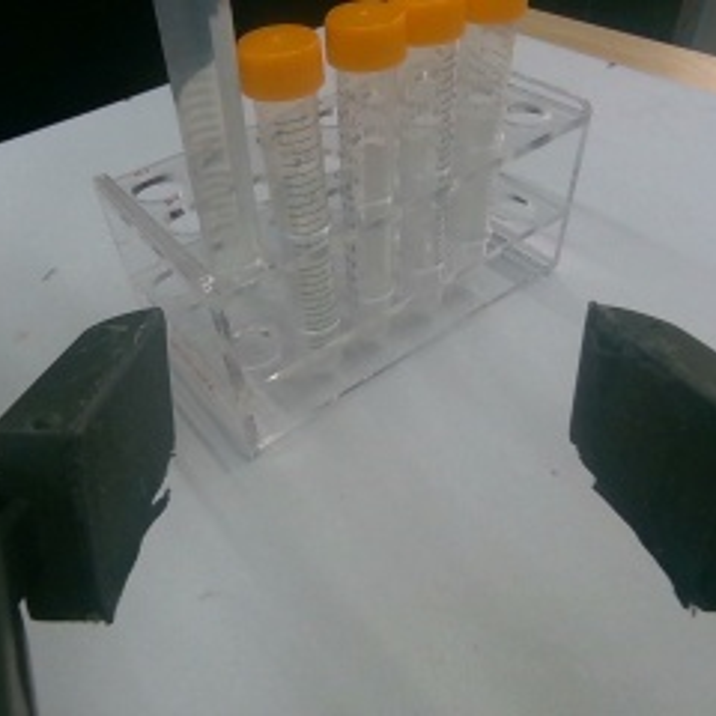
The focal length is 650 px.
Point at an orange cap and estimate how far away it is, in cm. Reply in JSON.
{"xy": [278, 52], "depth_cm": 15.0}
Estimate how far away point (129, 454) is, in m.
0.085
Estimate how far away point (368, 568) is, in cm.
18.8
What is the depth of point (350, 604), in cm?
18.1
